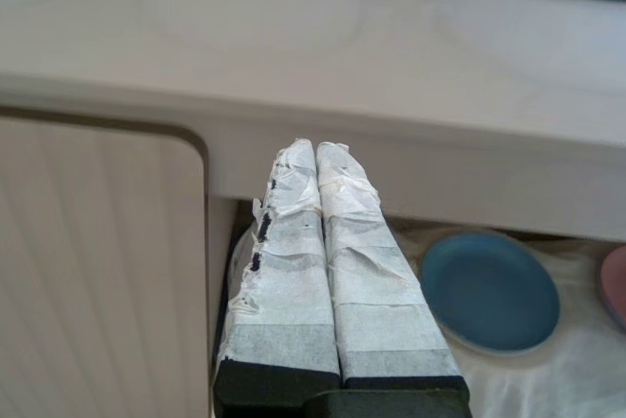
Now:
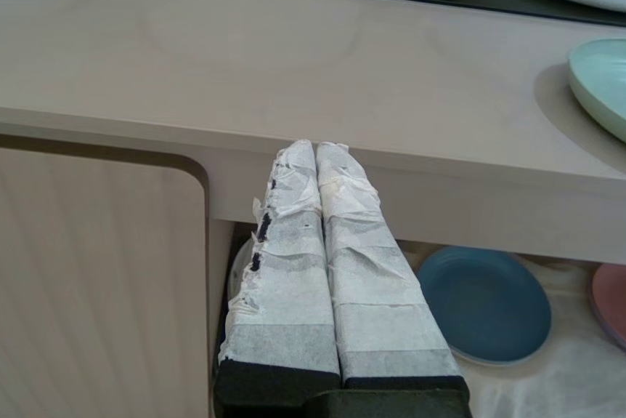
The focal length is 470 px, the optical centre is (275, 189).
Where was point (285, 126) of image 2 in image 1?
[289, 95]
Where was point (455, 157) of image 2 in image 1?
[467, 126]
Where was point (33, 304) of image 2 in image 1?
[29, 290]
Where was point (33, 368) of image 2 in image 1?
[30, 358]
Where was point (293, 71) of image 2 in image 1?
[297, 43]
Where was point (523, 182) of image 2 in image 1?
[538, 154]
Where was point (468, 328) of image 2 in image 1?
[474, 317]
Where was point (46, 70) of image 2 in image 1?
[40, 40]
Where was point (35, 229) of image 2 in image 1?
[30, 208]
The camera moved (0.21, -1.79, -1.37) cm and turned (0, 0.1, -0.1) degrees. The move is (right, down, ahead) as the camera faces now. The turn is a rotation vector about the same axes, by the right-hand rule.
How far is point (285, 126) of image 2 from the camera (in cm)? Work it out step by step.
In image 1: (289, 95)
Lens distortion: small
Corrected for the turn = (289, 95) rotated by (0, -0.1, 0.1) degrees = (288, 95)
Parallax in y = 95 - 126 = -31 px
Pixels from centre = 95 - 189 = -94 px
Depth = (focal length * move down - pixels from centre * move ahead) / parallax = (470 * (-1.79) - (-94) * (-1.37)) / (-31) = (-841.3 - 128.78) / (-31) = -970.08 / (-31) = 31.3 cm
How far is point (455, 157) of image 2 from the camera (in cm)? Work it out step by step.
In image 1: (467, 126)
Lens distortion: small
Corrected for the turn = (467, 126) rotated by (0, -0.1, 0.1) degrees = (466, 126)
Parallax in y = 126 - 157 = -31 px
Pixels from centre = 126 - 189 = -63 px
Depth = (focal length * move down - pixels from centre * move ahead) / parallax = (470 * (-1.79) - (-63) * (-1.37)) / (-31) = (-841.3 - 86.31) / (-31) = -927.61 / (-31) = 29.9 cm
